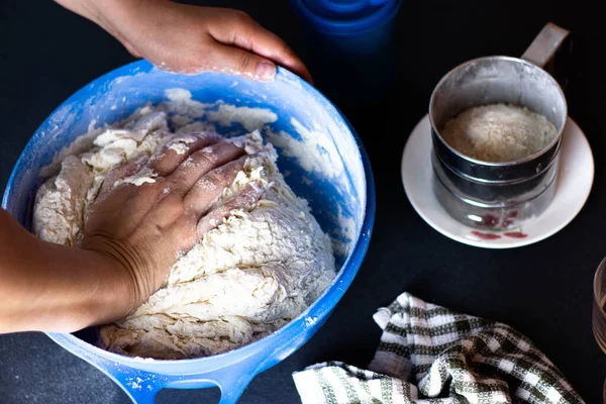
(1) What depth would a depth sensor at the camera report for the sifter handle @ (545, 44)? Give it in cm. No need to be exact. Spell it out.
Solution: eighty-eight centimetres
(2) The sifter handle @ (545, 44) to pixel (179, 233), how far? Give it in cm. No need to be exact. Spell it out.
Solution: thirty-three centimetres
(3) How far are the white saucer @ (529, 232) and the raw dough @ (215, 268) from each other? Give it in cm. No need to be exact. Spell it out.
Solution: twenty-five centimetres
